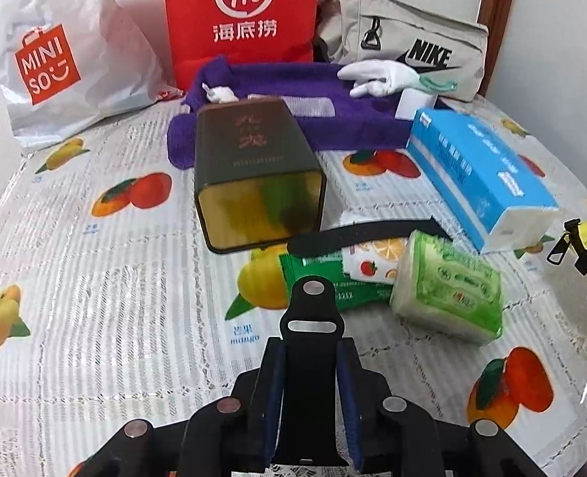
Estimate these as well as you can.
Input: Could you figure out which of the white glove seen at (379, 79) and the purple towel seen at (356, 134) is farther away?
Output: the white glove
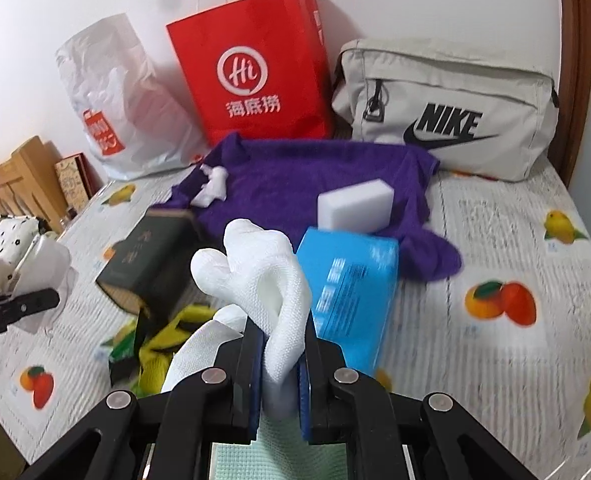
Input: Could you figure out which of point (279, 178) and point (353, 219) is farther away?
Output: point (279, 178)
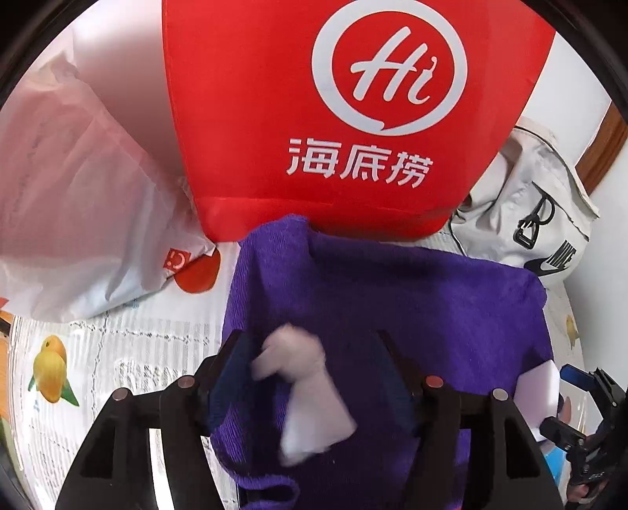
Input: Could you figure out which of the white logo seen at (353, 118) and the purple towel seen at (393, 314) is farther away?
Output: the purple towel
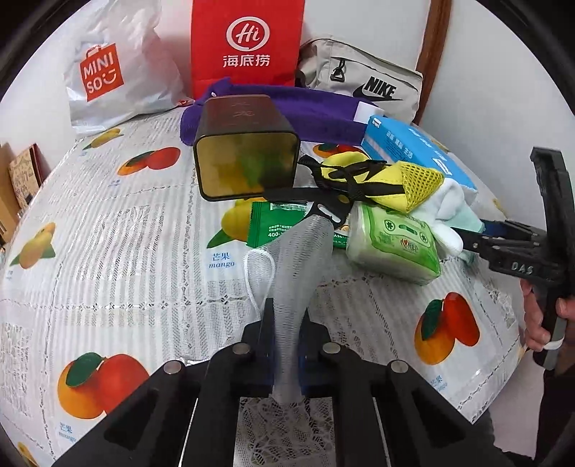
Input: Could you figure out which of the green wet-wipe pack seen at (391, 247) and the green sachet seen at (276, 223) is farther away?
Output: the green sachet
